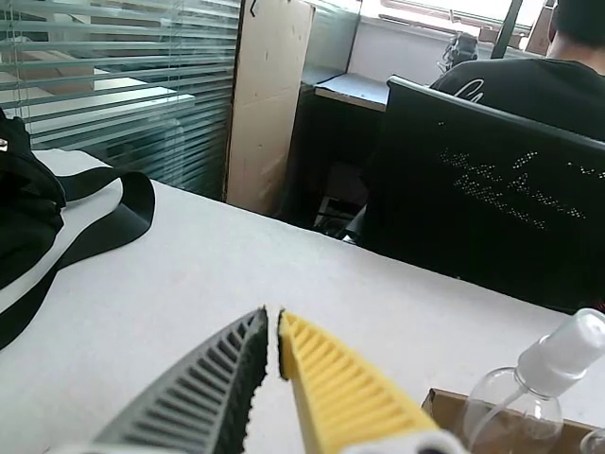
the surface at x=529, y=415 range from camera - 20.4 centimetres
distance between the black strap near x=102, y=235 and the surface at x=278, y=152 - 122.0 centimetres
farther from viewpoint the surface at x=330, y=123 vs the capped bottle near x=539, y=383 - the surface at x=330, y=123
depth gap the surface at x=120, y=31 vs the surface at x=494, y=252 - 17.0 centimetres
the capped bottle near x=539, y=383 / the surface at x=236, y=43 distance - 111.9 centimetres
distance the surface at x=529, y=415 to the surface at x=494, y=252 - 45.7 centimetres
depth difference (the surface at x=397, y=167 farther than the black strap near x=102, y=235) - 19.2 centimetres
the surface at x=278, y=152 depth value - 161.9 centimetres
